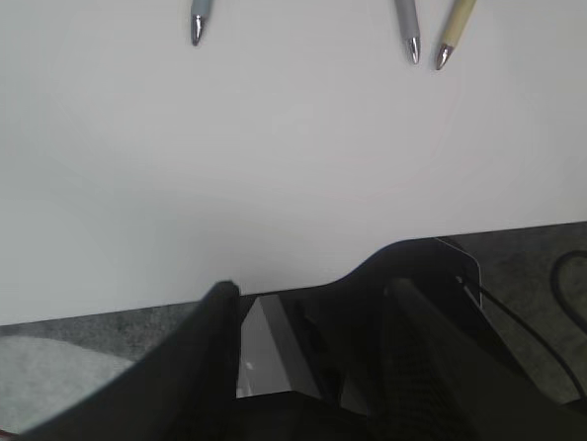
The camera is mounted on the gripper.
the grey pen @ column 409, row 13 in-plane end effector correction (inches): 2.5 to the right / 2.6 up
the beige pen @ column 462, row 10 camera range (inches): 12.6
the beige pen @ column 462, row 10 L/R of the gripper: right
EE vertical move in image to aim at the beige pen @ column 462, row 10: up
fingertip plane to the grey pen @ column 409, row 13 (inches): 9.1
